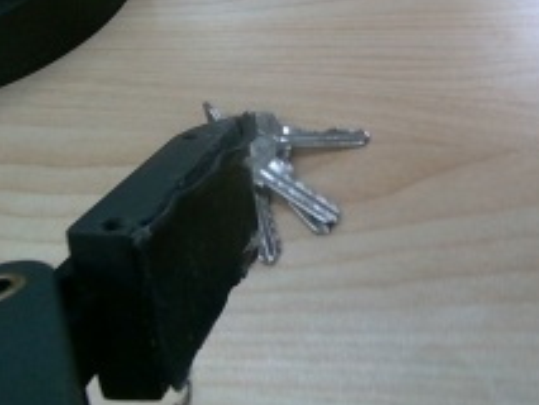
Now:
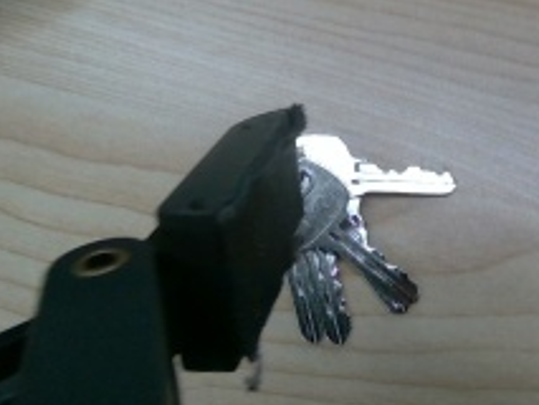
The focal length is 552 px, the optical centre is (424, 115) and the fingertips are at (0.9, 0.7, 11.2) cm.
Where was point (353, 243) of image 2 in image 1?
[284, 188]
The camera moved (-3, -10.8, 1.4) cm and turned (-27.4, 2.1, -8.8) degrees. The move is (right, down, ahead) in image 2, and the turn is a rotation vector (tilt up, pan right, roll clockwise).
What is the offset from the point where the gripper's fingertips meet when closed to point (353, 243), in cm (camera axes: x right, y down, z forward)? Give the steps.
Match in image 1: (284, 188)
Lens distortion: small
Without the rotation = (284, 188) rotated by (27.4, -2.1, 8.8) degrees = (263, -111)
Shift in y = -111 - 243 = -354 px
Pixels from centre = -111 - 115 = -226 px
Depth = (focal length * move down - pixels from centre * move ahead) / shift = (552 * (-10.8) - (-226) * 1.4) / (-354) = (-5961.6 - (-316.4)) / (-354) = -5645.2 / (-354) = 15.9 cm
Right of the camera = (x - centre x) * depth / focal length = (353 - 424) * 15.9 / 552 = -2.0 cm
Down from the camera = (y - centre y) * depth / focal length = (243 - 115) * 15.9 / 552 = 3.7 cm
Offset = (right, down, depth) - fingertips = (-2.0, 3.7, 15.9) - (0.9, 0.7, 11.2) = (-2.9, 3.0, 4.7) cm
Between the fingers? no
